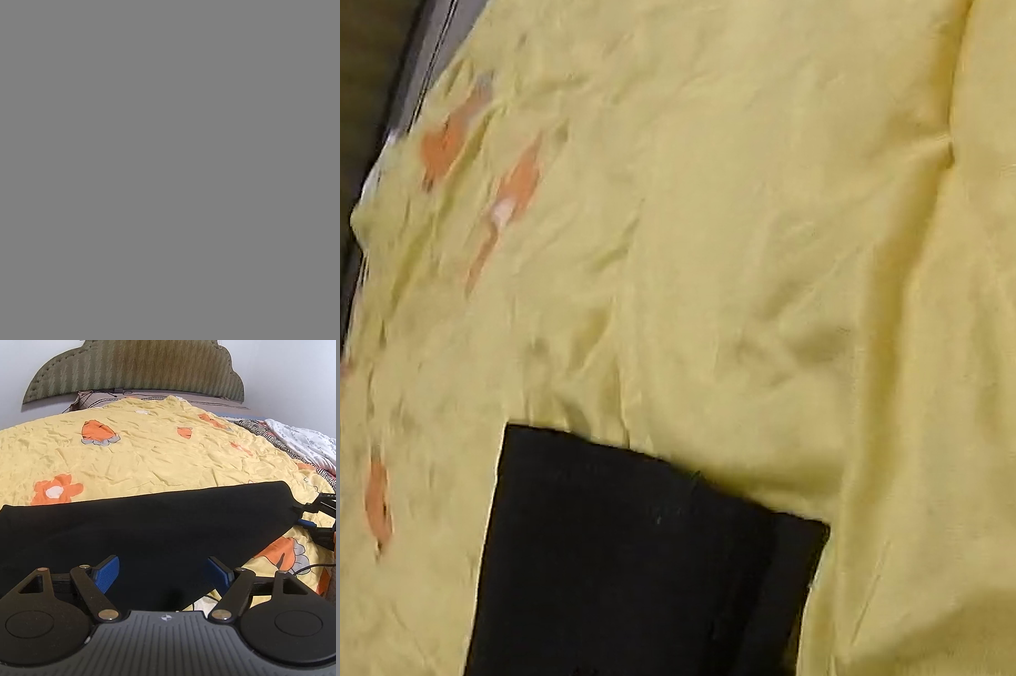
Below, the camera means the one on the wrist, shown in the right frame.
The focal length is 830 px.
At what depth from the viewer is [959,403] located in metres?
0.116

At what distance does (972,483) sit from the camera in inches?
4.30

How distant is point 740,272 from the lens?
0.578 ft

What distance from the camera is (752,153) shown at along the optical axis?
0.629 ft

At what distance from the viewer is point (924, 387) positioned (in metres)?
0.123

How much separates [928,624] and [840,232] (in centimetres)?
7.3

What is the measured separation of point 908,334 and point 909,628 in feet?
0.154

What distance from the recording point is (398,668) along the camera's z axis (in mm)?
407

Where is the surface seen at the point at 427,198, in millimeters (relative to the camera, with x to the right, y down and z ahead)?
(-211, -124, 678)

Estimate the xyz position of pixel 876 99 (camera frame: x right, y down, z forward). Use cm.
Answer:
(3.7, -4.6, 15.0)

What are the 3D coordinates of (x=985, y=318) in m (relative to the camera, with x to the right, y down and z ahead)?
(0.045, -0.004, 0.117)

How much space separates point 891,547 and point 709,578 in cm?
3.2

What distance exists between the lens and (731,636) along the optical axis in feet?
0.417

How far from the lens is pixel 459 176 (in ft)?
1.890

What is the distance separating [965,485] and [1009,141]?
0.176ft

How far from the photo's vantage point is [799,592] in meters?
0.124
